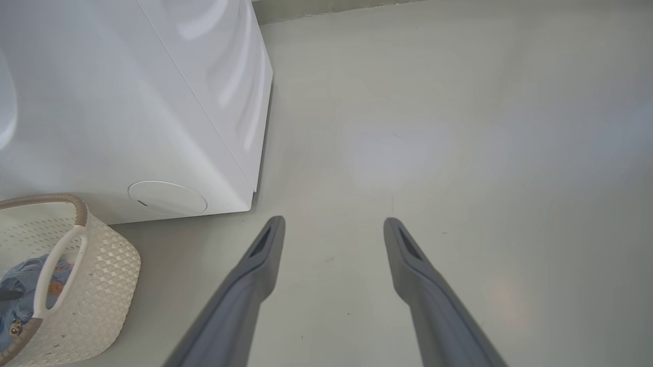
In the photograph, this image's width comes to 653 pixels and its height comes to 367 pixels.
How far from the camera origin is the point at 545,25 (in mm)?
604

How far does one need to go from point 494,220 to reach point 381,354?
23.9 cm

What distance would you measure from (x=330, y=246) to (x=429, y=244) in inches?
5.57

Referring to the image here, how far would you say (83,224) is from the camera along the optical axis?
298 mm

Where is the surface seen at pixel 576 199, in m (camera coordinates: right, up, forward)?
(0.370, -0.024, 0.354)

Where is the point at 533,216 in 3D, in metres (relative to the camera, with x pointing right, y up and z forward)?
(0.298, -0.049, 0.351)

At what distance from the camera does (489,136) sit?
0.439 metres

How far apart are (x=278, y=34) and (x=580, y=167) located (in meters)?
0.787

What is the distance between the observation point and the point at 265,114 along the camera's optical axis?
0.506 m

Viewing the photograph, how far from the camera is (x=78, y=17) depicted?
6.38 inches

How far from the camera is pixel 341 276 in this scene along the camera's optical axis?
0.347 meters

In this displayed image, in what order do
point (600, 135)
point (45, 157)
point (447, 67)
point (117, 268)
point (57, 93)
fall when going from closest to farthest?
point (57, 93), point (45, 157), point (117, 268), point (600, 135), point (447, 67)

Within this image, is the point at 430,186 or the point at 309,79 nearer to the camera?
the point at 430,186

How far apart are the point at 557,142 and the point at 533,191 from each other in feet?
0.394

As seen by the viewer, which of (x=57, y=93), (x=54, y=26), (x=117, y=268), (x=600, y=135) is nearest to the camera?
(x=54, y=26)

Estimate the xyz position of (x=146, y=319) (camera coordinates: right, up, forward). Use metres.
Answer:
(-0.260, -0.201, 0.356)

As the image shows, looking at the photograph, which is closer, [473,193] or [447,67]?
[473,193]

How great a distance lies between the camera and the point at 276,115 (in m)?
0.551

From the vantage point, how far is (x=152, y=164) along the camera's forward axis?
29.8 cm

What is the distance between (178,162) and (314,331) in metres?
0.267

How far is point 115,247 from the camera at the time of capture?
0.349 meters

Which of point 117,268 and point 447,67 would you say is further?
point 447,67

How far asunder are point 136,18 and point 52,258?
26.2cm
